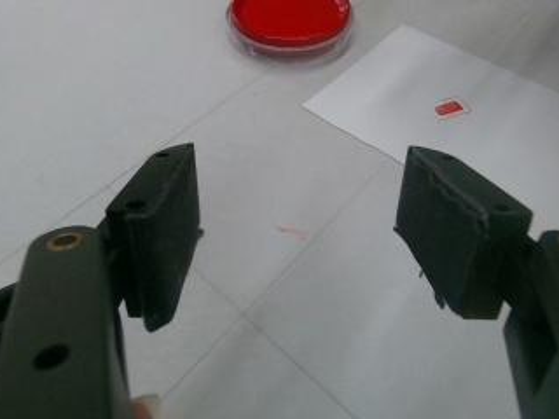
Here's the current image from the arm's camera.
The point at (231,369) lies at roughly 0.14 m from the camera.
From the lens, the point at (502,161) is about 0.19 m away.
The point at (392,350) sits 0.14 m from the camera.
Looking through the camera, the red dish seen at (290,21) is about 0.23 m away.
